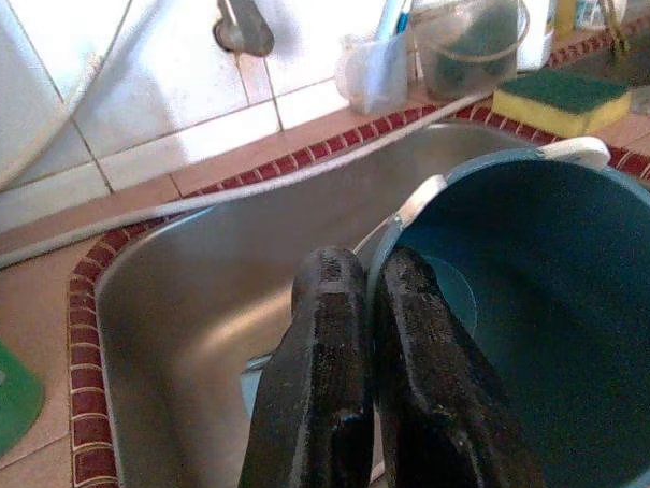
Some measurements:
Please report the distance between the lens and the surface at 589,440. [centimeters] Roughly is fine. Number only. 9
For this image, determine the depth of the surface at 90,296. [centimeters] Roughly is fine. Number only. 31
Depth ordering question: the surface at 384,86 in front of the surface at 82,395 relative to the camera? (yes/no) No.
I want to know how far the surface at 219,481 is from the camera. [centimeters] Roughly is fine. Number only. 33
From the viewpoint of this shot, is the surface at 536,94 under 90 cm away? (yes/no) Yes.
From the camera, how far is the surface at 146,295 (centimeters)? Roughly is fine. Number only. 36
